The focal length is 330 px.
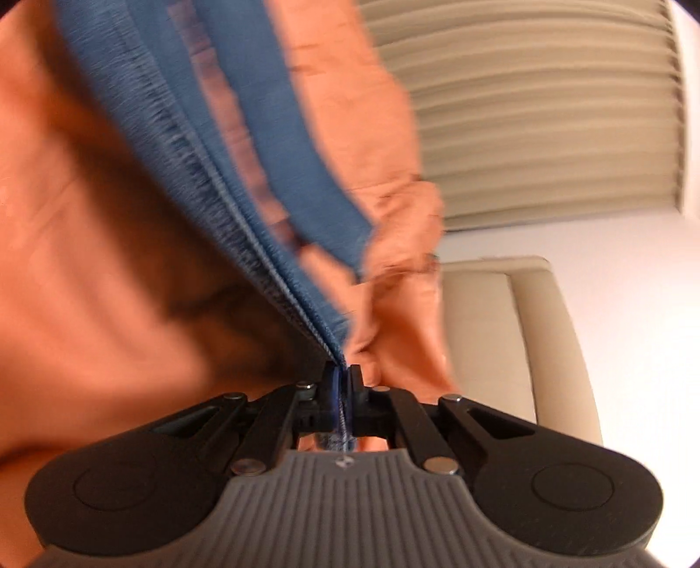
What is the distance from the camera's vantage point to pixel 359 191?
514mm

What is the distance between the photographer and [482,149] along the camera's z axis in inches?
57.67

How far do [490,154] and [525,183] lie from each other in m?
0.264

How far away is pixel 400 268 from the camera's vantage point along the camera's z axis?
1.880 feet

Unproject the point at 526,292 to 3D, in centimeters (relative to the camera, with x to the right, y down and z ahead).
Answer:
(75.9, -1.9, 127.8)

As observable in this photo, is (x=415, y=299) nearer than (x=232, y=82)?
No

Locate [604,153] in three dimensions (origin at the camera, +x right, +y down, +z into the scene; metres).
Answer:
(1.366, -0.777, 1.229)

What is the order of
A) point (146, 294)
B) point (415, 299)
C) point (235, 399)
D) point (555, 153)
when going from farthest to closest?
point (555, 153)
point (415, 299)
point (146, 294)
point (235, 399)

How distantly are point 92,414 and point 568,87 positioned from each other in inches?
73.19

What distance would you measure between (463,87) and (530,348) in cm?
121.8

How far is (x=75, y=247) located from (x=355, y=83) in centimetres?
65.1

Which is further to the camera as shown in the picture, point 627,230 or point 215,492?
point 627,230

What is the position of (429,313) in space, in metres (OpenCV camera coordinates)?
(0.090, 0.019, 0.371)

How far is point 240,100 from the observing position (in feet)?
0.885

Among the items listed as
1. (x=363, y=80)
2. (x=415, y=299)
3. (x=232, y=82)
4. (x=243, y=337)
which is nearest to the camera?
(x=243, y=337)

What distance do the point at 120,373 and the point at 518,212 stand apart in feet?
6.392

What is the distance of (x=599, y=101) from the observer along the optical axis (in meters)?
1.045

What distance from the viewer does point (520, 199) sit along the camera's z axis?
1606mm

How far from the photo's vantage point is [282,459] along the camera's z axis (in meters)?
0.060

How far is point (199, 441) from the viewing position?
2.46 inches

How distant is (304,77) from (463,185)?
1443 millimetres

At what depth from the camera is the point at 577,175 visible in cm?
138.4

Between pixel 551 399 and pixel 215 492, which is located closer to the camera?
pixel 215 492
